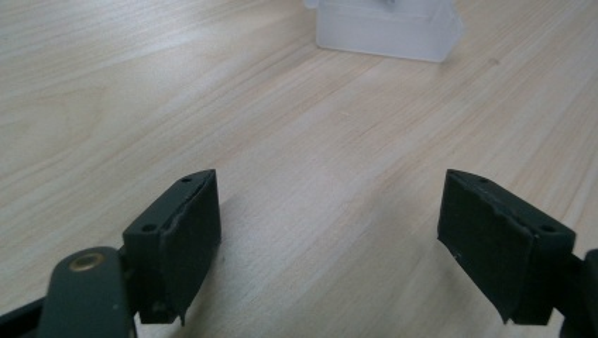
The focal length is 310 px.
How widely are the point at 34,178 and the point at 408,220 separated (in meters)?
0.134

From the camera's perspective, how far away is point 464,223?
3.25 inches

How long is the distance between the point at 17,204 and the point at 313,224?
0.099 meters

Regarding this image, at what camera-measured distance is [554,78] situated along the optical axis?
168 mm

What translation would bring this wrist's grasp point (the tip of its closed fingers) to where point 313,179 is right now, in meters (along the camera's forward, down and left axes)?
(0.005, -0.003, 0.004)

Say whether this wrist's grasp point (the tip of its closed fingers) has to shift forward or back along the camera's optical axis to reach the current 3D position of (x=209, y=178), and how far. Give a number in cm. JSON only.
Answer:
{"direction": "back", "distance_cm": 3.0}

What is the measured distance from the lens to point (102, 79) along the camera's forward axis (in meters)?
0.133

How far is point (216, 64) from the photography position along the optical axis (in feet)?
0.476

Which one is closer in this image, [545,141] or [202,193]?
[202,193]

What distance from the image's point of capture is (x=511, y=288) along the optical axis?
6.8cm

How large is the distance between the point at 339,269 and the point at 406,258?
2.5 centimetres

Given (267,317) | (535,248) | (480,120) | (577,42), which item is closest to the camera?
(535,248)

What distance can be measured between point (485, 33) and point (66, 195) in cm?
22.8

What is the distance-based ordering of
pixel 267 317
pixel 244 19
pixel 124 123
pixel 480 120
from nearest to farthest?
pixel 267 317 → pixel 124 123 → pixel 480 120 → pixel 244 19

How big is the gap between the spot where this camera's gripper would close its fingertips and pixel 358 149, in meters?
0.026

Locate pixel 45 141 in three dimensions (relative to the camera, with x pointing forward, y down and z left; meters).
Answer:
(0.114, -0.010, 0.096)

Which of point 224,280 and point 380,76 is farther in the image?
point 380,76

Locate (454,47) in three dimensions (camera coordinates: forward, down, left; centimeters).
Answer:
(17.3, -6.9, -8.8)

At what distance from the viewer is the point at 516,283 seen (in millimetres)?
66

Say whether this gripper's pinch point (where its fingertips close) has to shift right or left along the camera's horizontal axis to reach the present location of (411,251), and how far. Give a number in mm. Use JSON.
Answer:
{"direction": "right", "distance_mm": 30}

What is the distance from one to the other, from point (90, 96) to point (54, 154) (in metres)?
0.030

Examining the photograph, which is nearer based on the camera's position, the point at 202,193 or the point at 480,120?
the point at 202,193

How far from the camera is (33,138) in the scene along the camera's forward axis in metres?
0.114

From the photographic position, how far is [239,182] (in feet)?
0.375

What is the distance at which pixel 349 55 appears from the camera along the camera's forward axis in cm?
15.9

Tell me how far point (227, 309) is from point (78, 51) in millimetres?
135

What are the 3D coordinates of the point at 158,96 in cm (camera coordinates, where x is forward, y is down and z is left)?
(13.1, -3.1, 6.1)
